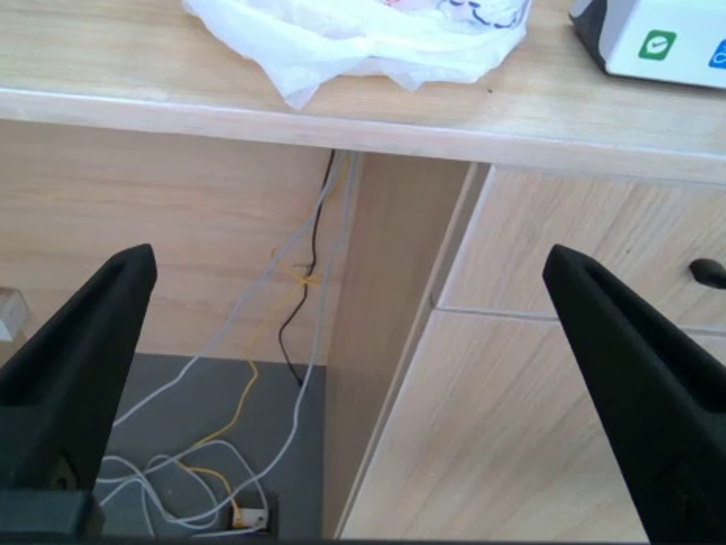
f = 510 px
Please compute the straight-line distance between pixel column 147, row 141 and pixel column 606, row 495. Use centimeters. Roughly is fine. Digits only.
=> 84
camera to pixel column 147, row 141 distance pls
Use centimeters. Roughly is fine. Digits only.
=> 83
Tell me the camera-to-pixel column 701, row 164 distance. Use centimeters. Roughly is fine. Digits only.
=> 30
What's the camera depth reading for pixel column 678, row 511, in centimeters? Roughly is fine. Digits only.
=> 9
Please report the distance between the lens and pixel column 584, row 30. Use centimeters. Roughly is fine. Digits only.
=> 38
